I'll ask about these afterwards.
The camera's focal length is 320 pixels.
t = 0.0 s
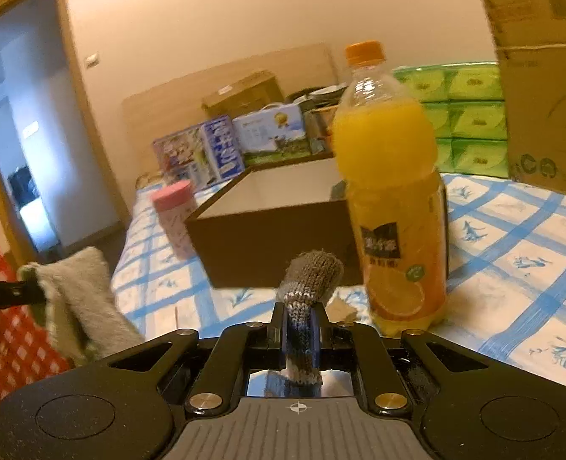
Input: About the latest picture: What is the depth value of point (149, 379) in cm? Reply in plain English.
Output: I'd say 6.7 centimetres.
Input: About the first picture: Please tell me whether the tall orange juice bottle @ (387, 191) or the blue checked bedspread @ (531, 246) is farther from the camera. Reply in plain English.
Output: the blue checked bedspread
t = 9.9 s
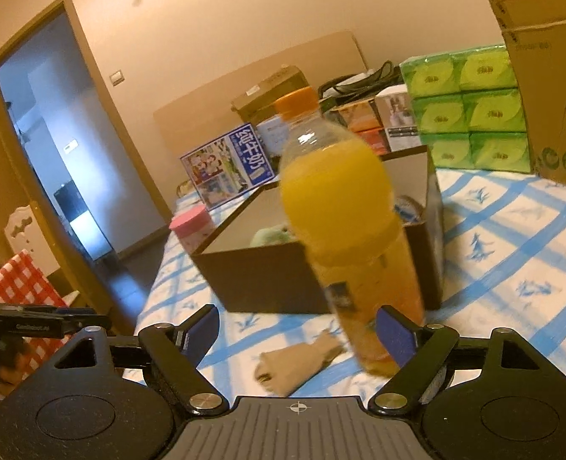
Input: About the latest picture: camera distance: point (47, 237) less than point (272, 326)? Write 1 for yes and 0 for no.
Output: 0
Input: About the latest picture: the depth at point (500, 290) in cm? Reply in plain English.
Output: Around 29.8 centimetres.
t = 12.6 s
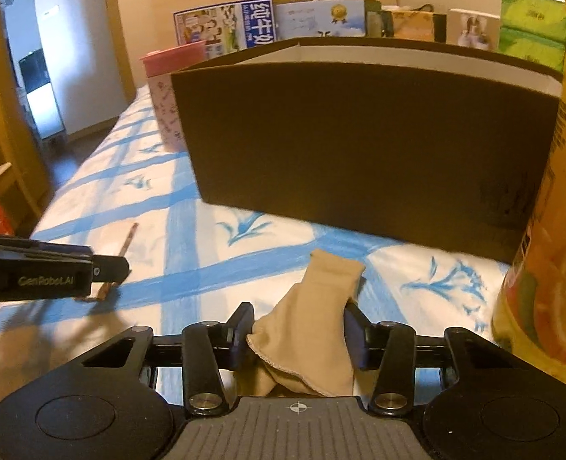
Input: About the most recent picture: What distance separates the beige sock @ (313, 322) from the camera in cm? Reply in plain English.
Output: I'd estimate 13.7 centimetres.
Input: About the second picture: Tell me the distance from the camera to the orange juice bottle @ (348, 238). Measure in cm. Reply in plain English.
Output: About 22.5 centimetres.
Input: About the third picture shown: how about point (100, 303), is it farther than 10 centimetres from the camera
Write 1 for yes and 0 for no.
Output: 1
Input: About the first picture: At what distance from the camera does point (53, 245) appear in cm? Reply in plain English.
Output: Approximately 266.0 centimetres.
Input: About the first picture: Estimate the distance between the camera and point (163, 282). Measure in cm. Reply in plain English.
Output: 53.8 centimetres or so.
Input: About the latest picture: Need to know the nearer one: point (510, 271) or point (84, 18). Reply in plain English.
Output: point (510, 271)
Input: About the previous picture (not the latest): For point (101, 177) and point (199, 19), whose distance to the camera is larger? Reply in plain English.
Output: Point (101, 177) is more distant.
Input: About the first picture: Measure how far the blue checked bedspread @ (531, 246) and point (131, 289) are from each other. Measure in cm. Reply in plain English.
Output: About 66.9 centimetres, straight-line.
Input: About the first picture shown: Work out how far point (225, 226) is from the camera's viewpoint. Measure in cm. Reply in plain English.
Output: It's 40.5 centimetres away.
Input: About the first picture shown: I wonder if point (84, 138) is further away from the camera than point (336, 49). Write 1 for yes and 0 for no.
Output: 1
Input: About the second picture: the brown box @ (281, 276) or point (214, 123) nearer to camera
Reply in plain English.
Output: The brown box @ (281, 276) is in front.
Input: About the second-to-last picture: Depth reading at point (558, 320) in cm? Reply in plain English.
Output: The camera is 22.0 centimetres from point (558, 320).
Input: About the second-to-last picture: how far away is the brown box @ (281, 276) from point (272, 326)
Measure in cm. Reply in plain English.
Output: It comes to 8.7 centimetres.
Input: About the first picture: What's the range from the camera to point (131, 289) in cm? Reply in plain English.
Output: The camera is 54.9 centimetres from point (131, 289).
